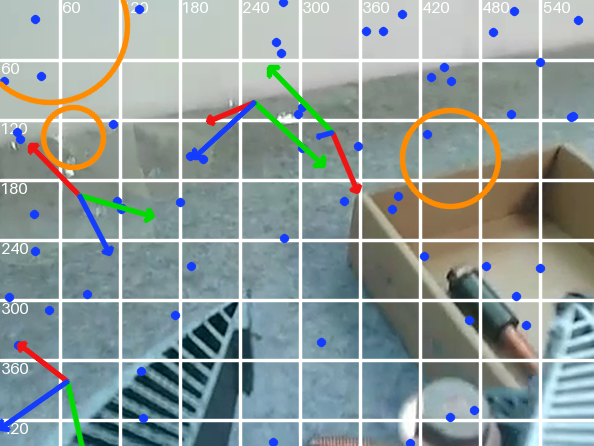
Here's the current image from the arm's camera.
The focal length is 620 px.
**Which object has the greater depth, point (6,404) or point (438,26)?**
point (438,26)

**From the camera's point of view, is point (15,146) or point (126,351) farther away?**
point (15,146)

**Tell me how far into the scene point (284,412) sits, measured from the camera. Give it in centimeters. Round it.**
30

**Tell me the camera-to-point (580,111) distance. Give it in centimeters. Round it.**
53

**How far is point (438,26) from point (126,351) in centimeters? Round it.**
40

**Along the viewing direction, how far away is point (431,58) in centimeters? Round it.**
57

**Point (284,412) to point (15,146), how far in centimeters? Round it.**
29

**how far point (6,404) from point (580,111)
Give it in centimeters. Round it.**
48

